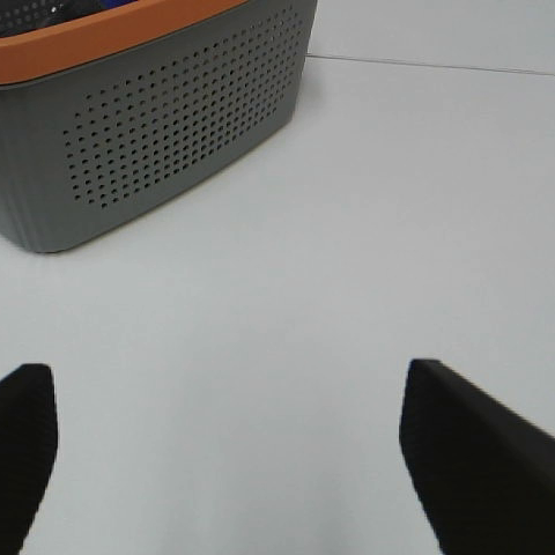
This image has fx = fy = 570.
Query: lateral offset of the grey basket at column 59, row 156 from the gripper fingers? Give it in metres.
Result: 0.114 to the left
Query: How much does the wrist need to advance for the fingertips to be even with the grey basket at column 59, row 156? Give it in metres.
Result: 0.298
